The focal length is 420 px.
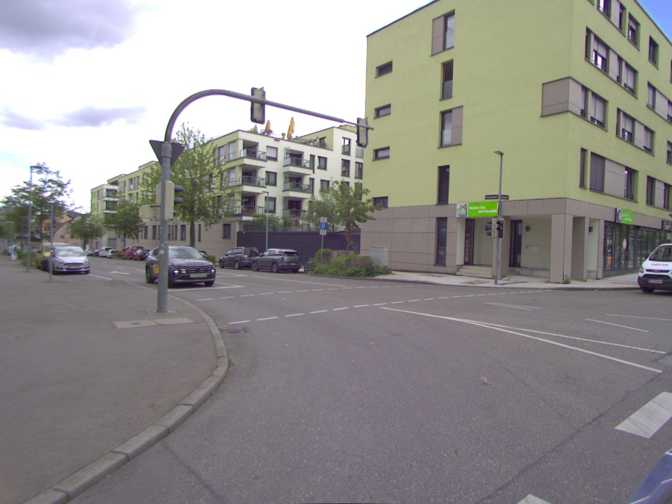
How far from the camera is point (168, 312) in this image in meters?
9.99

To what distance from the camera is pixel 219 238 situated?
49.4 m

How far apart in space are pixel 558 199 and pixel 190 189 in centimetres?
3099

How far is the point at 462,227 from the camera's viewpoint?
24292 millimetres

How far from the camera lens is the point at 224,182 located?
43164mm

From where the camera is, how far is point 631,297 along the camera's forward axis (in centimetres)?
1395

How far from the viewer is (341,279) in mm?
21828

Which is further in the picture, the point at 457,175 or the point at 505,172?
the point at 457,175

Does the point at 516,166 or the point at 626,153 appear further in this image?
the point at 626,153

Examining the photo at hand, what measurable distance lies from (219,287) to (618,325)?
13.2 m

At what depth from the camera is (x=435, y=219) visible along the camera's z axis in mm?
25363

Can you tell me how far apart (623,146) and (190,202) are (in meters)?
35.5

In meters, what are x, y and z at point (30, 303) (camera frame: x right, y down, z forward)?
(-7.82, 1.26, 10.87)

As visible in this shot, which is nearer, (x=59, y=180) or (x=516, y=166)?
(x=516, y=166)

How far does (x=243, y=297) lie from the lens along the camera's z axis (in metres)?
13.1

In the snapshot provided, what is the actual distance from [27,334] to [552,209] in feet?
67.2

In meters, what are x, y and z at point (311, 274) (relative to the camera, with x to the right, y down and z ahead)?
(-1.44, 1.28, 24.89)

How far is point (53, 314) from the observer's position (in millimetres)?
9228

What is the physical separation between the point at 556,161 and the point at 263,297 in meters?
15.5

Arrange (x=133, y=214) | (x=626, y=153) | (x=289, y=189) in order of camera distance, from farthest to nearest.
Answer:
(x=133, y=214), (x=289, y=189), (x=626, y=153)

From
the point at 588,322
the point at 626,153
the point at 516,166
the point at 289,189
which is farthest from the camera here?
the point at 289,189

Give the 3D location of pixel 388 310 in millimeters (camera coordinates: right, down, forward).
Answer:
(1298, 1375, 10240)

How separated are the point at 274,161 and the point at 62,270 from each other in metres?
28.2
